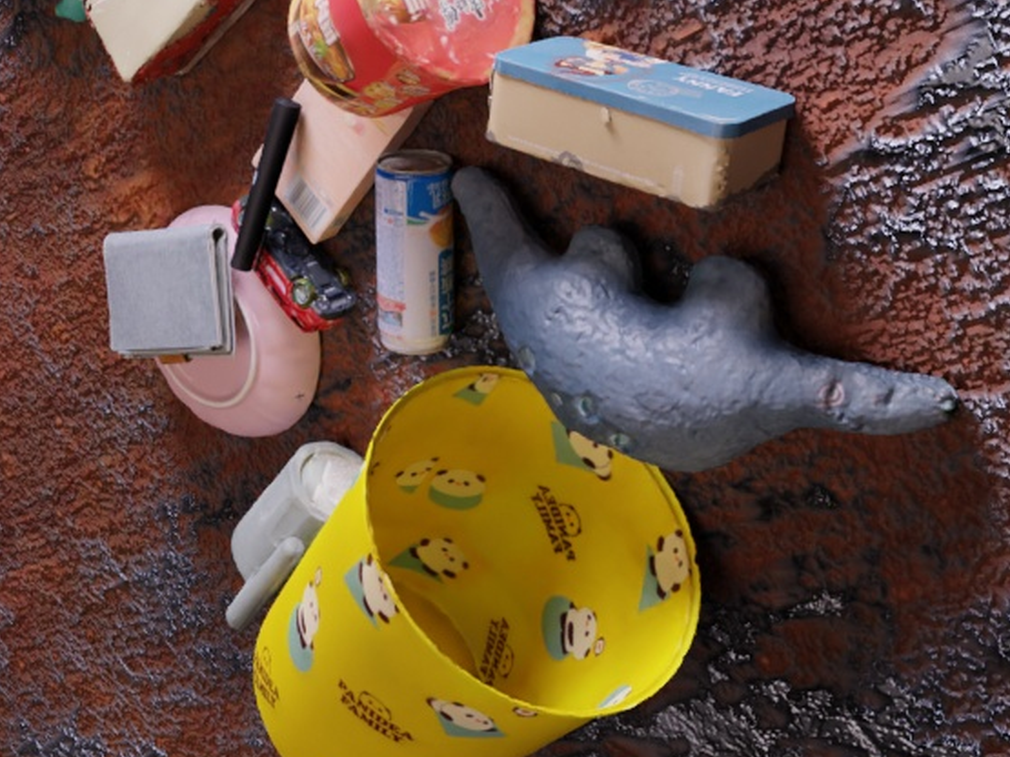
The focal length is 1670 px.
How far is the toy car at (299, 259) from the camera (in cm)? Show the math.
Edge pixels: (268, 214), (349, 311)
Actual size: about 9.5 cm
Apparent size = sqrt((349 - 268)^2 + (311 - 214)^2) = 126 px
Distance from the camera = focal length * actual size / apparent size = 1670 * 9.5 / 126 = 125.9 cm
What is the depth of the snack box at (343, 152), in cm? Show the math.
Edge pixels: (421, 103), (321, 241)
Actual size: about 12.2 cm
Apparent size = sqrt((421 - 321)^2 + (241 - 103)^2) = 170 px
Distance from the camera = focal length * actual size / apparent size = 1670 * 12.2 / 170 = 119.8 cm
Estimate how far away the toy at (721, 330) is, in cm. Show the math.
Edge pixels: (468, 231), (958, 404)
Actual size: about 31.8 cm
Apparent size = sqrt((958 - 468)^2 + (404 - 231)^2) = 520 px
Distance from the camera = focal length * actual size / apparent size = 1670 * 31.8 / 520 = 102.1 cm
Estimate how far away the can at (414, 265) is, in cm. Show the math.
Edge pixels: (413, 150), (417, 355)
Actual size: about 14.2 cm
Apparent size = sqrt((417 - 413)^2 + (355 - 150)^2) = 205 px
Distance from the camera = focal length * actual size / apparent size = 1670 * 14.2 / 205 = 115.7 cm
